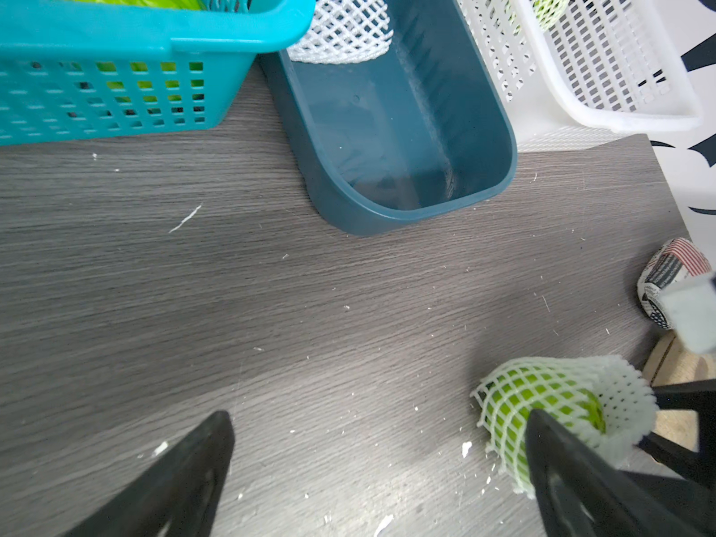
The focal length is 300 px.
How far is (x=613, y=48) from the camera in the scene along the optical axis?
1.100 ft

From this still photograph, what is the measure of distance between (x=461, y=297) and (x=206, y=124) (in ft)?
0.725

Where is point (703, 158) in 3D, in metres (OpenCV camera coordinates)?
(0.578, -0.172, 0.464)

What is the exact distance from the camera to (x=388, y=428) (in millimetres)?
203

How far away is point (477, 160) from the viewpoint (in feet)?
0.803

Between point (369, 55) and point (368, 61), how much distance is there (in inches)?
1.05

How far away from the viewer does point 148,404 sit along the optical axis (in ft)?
0.528

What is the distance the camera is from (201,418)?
0.168 m

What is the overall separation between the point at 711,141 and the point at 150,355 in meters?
0.785

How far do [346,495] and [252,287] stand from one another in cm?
13.1

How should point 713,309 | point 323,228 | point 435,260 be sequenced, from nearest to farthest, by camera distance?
point 713,309 < point 323,228 < point 435,260

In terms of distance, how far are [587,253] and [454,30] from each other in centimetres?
26.8

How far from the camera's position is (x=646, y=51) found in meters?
0.314

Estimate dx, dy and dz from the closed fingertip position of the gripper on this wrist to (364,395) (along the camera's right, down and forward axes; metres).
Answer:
(0.000, 0.032, 0.105)

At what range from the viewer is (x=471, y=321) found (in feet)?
0.816

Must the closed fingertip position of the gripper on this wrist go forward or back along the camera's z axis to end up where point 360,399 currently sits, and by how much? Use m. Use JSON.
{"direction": "forward", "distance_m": 0.104}

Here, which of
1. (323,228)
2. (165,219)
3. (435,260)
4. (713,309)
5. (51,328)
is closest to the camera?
(713,309)

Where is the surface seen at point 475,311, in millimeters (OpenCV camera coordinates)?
(102, 34, 253)

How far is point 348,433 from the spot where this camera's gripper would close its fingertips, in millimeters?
109

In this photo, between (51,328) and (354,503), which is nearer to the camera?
(51,328)

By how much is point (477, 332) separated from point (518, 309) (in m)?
0.055

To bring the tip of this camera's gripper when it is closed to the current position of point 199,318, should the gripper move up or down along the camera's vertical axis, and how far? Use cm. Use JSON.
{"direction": "up", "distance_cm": 2.1}

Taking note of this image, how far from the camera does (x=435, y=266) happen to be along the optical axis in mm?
248

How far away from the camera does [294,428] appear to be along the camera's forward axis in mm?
183

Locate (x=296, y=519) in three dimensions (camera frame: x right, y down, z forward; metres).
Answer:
(-0.034, 0.130, 0.173)

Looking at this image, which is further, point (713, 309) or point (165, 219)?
point (165, 219)

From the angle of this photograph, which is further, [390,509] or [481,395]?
[481,395]
